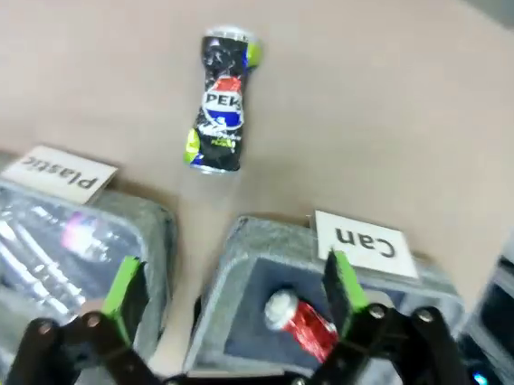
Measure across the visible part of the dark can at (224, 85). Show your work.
True size ≈ 13.0 cm
Edges: (211, 173), (234, 26)
Size in pixels = sqrt((234 - 211)^2 + (173 - 26)^2) = 149 px
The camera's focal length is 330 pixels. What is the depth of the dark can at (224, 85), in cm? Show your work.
Distance from the camera = focal length * true size / size in pixels = 330 * 13.0 / 149 = 28.8 cm
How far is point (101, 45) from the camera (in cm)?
32.1
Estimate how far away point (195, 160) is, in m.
0.286
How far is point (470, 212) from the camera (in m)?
0.323
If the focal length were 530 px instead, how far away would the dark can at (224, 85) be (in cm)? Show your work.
Distance from the camera = focal length * true size / size in pixels = 530 * 13.0 / 149 = 46.2 cm
